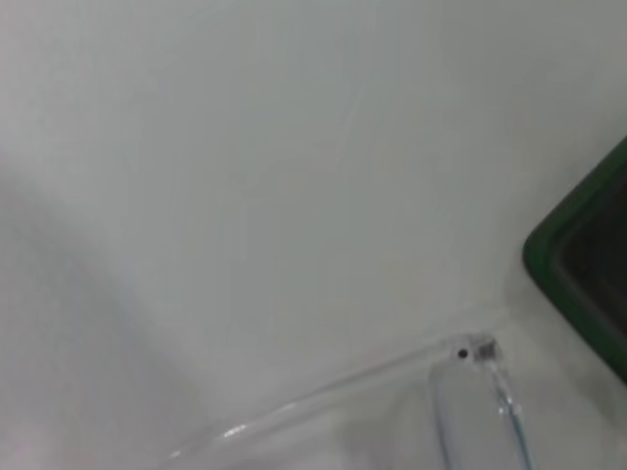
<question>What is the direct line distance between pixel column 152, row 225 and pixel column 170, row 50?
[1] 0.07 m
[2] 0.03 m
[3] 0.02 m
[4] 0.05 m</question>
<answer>4</answer>
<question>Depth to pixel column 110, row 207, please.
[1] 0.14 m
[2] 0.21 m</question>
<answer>2</answer>
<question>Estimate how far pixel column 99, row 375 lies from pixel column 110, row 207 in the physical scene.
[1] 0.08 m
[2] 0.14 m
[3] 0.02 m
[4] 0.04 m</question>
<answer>4</answer>
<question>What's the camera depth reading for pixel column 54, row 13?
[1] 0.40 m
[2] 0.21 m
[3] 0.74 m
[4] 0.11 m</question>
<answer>2</answer>
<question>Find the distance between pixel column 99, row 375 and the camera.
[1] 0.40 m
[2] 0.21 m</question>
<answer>2</answer>
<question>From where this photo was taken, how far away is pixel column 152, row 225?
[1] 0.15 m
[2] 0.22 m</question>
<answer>2</answer>
